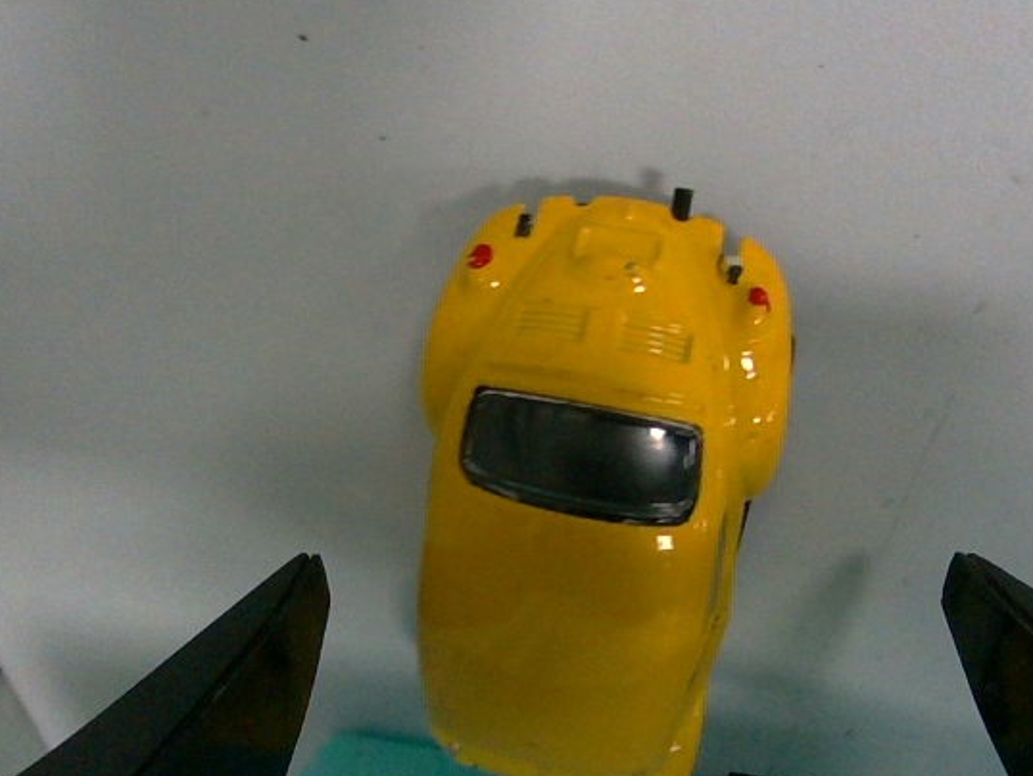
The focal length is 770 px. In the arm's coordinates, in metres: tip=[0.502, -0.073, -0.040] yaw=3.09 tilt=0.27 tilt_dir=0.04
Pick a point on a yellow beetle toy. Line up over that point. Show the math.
Yellow beetle toy: pixel (596, 506)
Going straight down, the gripper lands at: (621, 560)
Gap right in the picture ≈ 0.000 m
Gap up in the picture ≈ 0.023 m
Picture right, in the arm's axes = (cos(yaw), sin(yaw)) = (cos(3.09), sin(3.09)) = (-0.999, 0.052)
Picture up, in the arm's axes = (-sin(yaw), cos(yaw)) = (-0.052, -0.999)
Move = gap right · picture right + gap up · picture up = 0.000 · (-0.999, 0.052) + 0.023 · (-0.052, -0.999) = (-0.001, -0.023) m
New position = tip + move = (0.502, -0.073) + (-0.001, -0.023) = (0.501, -0.096) m
Distance to move = √((-0.001)² + (-0.023)²) = 0.023 m
Lined up before moving (within 0.02 m)? 0.023 ≥ 0.02, so no
